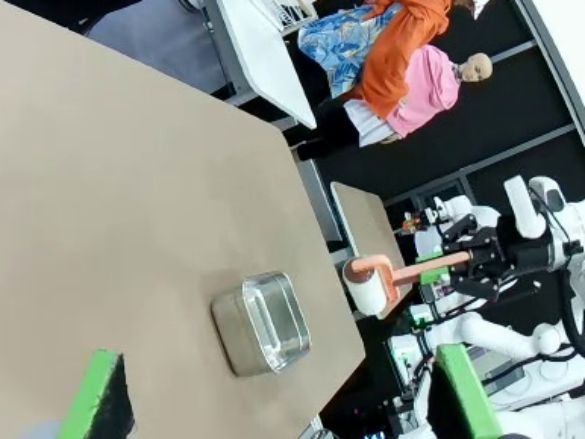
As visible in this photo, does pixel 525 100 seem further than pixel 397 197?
No

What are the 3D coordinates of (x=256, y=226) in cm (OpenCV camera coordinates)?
(-6.0, 1.2, 93.6)

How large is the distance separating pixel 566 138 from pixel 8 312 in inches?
159.56

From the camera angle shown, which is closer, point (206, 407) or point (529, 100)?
point (206, 407)

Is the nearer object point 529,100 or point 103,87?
point 103,87

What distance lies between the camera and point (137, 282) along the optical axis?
1.844ft

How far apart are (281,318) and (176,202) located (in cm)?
21.6

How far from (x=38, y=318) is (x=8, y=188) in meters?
0.12

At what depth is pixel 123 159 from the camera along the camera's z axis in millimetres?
626

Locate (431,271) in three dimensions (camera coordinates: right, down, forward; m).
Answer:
(0.189, 0.071, 0.732)

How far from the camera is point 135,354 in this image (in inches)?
20.15

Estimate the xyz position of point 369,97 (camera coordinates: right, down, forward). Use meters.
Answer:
(0.299, -0.472, 2.090)

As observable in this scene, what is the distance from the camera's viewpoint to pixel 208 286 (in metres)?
0.70

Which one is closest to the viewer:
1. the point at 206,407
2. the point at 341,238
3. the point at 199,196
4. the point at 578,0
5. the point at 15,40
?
the point at 15,40

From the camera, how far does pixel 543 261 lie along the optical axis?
671 mm

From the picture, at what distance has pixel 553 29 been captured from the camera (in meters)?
3.47

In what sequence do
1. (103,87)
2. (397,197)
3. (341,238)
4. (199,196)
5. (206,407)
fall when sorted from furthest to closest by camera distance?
(397,197)
(341,238)
(199,196)
(103,87)
(206,407)

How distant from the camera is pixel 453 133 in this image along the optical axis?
399.6 cm

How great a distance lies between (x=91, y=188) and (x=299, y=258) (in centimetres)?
59.7

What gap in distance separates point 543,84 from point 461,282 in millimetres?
3570

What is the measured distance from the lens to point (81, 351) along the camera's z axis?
1.457 ft

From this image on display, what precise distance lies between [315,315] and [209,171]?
37.1cm

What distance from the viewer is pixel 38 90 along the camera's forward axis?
0.51 meters
